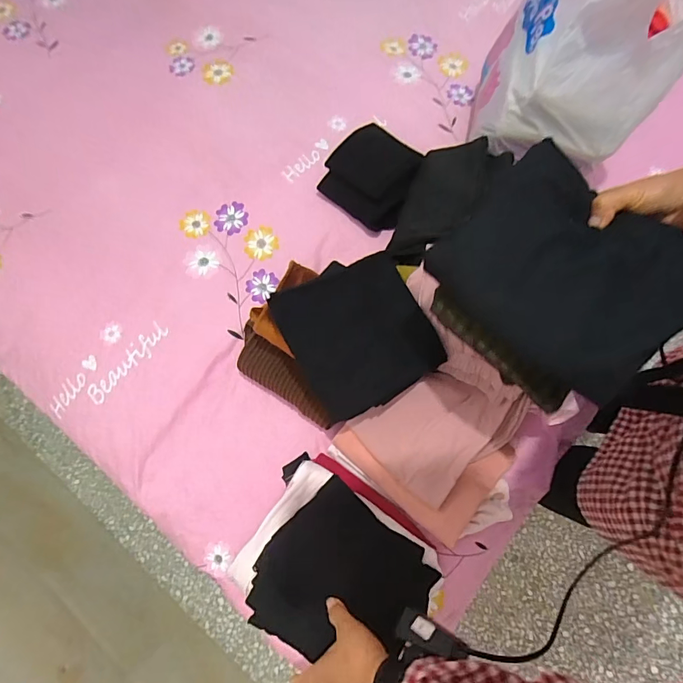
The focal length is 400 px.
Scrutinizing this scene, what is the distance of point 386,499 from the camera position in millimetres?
634

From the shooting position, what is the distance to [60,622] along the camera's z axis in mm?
801

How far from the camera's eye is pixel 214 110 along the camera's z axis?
85.9cm

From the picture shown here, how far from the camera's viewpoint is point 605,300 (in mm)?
348

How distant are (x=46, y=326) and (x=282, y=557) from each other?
57.0cm

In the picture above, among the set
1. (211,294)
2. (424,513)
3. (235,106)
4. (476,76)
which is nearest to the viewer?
(424,513)

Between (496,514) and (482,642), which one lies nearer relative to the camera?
(496,514)

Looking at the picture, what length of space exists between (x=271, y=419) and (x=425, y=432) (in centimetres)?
26.8

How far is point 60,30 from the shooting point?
0.94 metres

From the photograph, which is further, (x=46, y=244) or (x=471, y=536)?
(x=46, y=244)

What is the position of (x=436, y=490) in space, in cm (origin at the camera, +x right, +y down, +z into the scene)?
(14.0, 21.8, 59.2)

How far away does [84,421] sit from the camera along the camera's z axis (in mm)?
701

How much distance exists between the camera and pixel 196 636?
1.03 meters

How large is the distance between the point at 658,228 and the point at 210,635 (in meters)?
1.27

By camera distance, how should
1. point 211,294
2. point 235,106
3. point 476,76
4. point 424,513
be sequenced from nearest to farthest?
point 424,513, point 211,294, point 235,106, point 476,76

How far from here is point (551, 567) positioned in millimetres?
1072

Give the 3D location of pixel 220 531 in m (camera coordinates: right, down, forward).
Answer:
(-0.192, 0.301, 0.657)

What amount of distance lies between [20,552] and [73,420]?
0.40 meters

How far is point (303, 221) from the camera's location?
0.79 m

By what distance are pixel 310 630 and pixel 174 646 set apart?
64.1 cm

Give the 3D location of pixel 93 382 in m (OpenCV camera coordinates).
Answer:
(-0.421, 0.070, 0.706)

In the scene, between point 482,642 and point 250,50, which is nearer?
point 250,50

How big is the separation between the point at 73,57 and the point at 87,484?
3.567 feet
